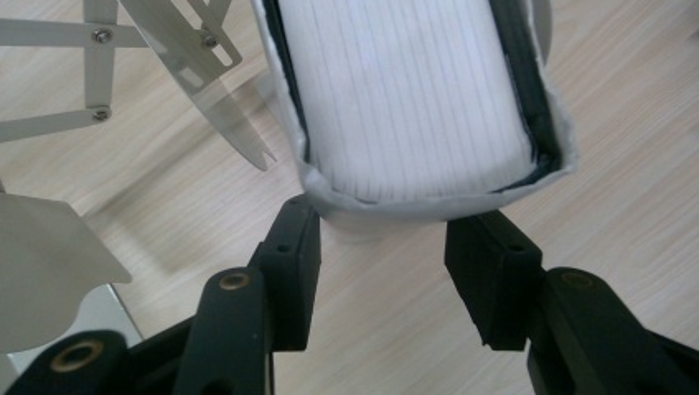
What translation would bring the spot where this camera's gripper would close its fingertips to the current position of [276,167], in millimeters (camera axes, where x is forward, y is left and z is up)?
(154, 65, 30)

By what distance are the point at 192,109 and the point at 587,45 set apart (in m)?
0.309

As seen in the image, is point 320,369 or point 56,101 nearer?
point 320,369

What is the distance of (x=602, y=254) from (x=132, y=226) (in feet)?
1.129

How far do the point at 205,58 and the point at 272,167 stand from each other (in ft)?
0.278

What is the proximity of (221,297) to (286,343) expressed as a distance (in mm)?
21

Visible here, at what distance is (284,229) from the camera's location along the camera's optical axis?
0.084 meters

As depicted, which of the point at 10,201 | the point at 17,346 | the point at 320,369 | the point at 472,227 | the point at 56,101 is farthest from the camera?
the point at 56,101

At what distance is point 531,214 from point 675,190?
0.354 ft

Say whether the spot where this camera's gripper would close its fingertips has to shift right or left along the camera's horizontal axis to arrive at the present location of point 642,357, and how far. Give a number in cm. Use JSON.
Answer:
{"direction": "right", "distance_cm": 3.2}

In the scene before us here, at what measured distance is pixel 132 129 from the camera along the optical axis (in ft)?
0.889

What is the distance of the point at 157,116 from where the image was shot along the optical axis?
0.891 feet

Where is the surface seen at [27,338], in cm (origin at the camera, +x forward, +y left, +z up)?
(15.4, 14.0, -6.1)

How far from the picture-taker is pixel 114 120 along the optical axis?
271 mm

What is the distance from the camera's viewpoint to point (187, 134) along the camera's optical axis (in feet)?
0.887

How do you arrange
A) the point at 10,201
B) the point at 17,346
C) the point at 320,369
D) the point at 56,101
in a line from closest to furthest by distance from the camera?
1. the point at 17,346
2. the point at 10,201
3. the point at 320,369
4. the point at 56,101

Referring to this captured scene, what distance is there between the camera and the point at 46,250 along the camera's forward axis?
0.198 m

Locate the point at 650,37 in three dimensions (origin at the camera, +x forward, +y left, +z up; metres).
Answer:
(0.275, -0.232, 0.125)

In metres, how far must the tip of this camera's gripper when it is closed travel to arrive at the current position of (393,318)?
0.162

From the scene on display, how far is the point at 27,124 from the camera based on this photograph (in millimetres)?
184

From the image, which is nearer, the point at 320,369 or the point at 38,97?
the point at 320,369

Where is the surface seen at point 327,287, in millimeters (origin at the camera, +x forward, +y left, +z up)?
(257, 16, -64)

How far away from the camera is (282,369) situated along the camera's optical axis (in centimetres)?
25.1

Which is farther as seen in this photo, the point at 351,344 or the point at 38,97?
the point at 38,97

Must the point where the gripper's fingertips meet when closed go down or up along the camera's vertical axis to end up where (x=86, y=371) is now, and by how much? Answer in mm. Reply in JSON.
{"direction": "down", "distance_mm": 17}

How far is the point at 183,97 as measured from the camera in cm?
27.3

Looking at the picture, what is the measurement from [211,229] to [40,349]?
14.1 cm
